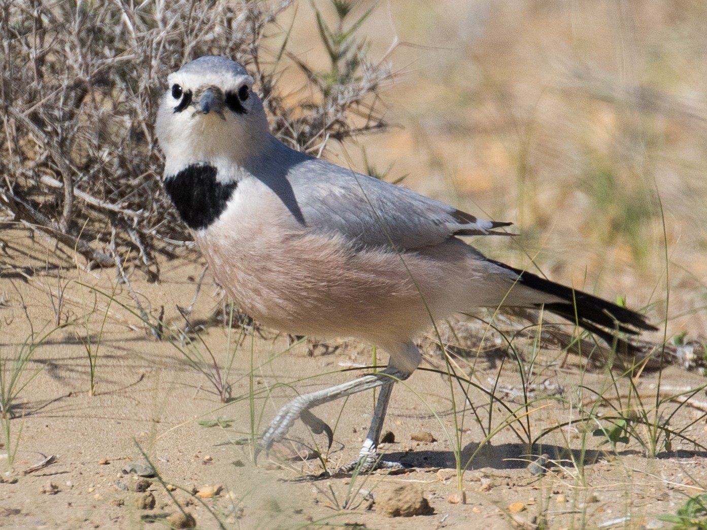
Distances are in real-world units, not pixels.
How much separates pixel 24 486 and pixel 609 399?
10.9ft

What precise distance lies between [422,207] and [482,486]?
160 cm

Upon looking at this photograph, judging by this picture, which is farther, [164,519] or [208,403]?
[208,403]

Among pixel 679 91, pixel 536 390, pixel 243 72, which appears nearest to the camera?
pixel 243 72

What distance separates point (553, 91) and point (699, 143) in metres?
3.22

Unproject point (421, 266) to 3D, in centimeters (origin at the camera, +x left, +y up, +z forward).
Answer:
(-31, 0, 794)

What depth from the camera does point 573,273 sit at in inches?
521

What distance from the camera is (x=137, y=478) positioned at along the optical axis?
263 inches

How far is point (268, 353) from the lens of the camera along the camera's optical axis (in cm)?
953

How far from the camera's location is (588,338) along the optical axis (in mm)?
10367

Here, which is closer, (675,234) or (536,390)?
(536,390)

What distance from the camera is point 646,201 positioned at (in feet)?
42.2

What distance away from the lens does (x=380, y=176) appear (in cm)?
1022

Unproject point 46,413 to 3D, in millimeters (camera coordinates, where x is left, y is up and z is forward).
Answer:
(1404, -681, 7805)

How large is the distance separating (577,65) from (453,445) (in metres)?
8.41

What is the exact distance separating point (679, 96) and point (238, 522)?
9881 mm

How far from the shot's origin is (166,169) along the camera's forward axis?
7.70m

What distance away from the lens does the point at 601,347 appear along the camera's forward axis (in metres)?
10.3

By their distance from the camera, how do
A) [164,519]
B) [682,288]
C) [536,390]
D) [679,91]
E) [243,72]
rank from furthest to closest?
1. [679,91]
2. [682,288]
3. [536,390]
4. [243,72]
5. [164,519]

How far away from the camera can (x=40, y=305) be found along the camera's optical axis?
359 inches

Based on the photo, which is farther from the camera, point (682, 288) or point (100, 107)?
point (682, 288)

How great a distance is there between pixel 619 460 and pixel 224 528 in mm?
1876

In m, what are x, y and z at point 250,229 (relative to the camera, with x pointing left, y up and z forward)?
(0.43, 0.15, 7.12)
